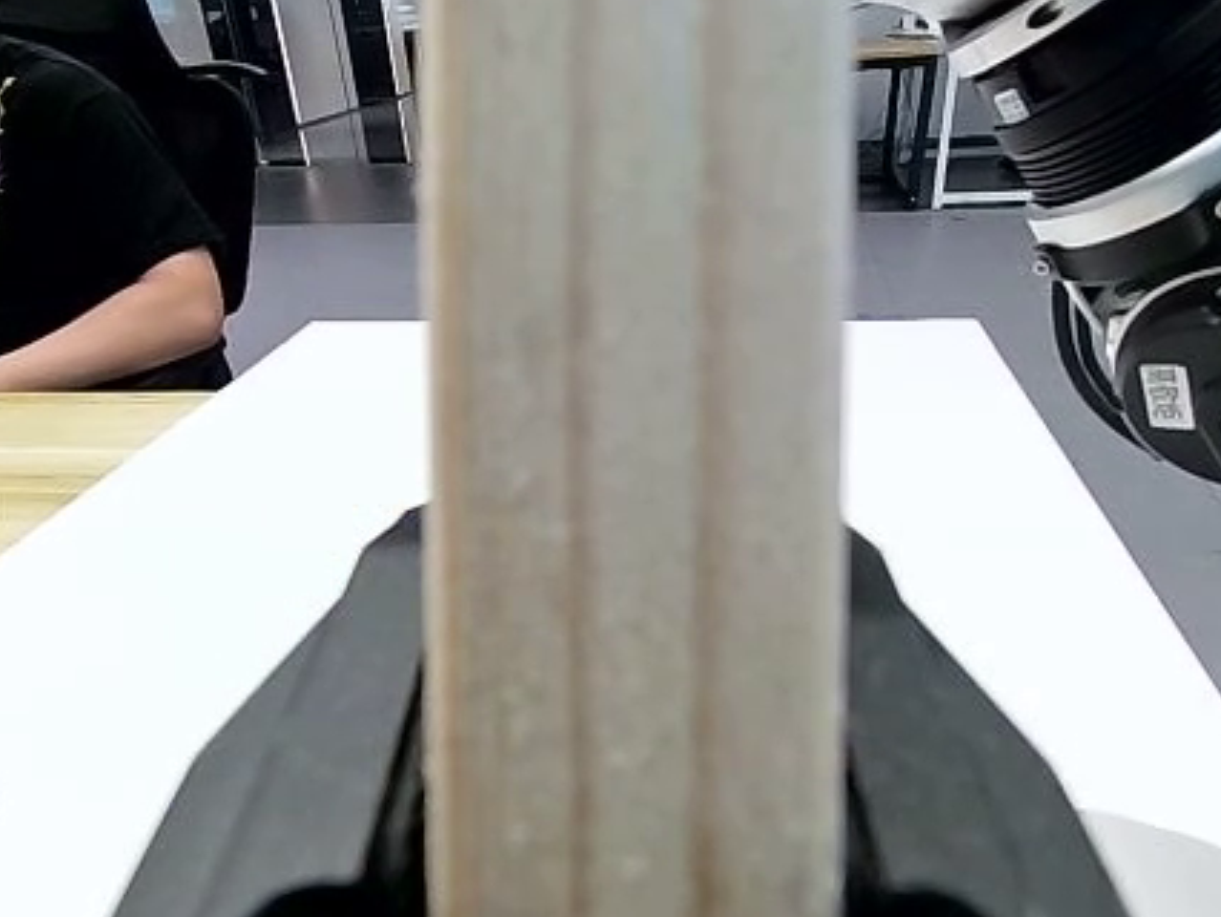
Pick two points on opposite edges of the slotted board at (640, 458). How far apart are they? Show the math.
Actual size: about 2.4 cm
Opposite edges: (431, 458), (838, 458)
Size in pixels = 838 - 431 = 407 px
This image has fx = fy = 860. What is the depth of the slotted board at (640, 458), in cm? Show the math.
Distance from the camera = focal length * actual size / size in pixels = 860 * 2.4 / 407 = 5.1 cm
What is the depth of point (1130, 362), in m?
0.258
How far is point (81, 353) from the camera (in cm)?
92.8
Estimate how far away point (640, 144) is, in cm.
4.9
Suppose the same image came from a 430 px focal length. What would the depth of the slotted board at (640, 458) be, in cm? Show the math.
Distance from the camera = focal length * actual size / size in pixels = 430 * 2.4 / 407 = 2.5 cm
